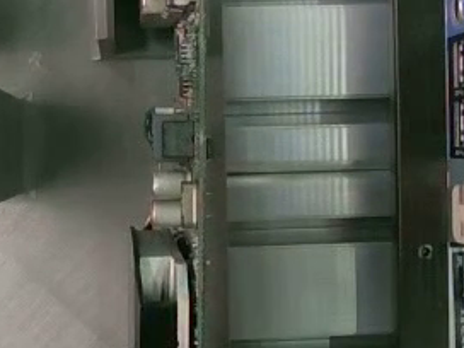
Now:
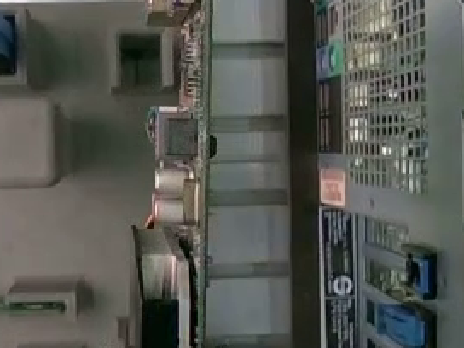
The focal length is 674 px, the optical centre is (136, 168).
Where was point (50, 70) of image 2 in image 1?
out of view
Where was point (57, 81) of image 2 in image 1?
[6, 36]
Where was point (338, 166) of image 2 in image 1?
out of view
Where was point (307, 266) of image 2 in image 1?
out of view
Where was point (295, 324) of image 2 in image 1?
out of view
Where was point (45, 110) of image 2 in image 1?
out of view
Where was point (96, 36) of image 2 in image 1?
out of view
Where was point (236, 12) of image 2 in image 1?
out of view
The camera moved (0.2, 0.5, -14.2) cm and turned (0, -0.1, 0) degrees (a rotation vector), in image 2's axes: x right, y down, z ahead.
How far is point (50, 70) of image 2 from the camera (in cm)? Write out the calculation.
Same point in image 1: out of view, so can't triangulate
Depth ≈ 35.8 cm
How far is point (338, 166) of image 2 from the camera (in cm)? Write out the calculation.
Same point in image 1: out of view, so can't triangulate
Depth ≈ 31.7 cm
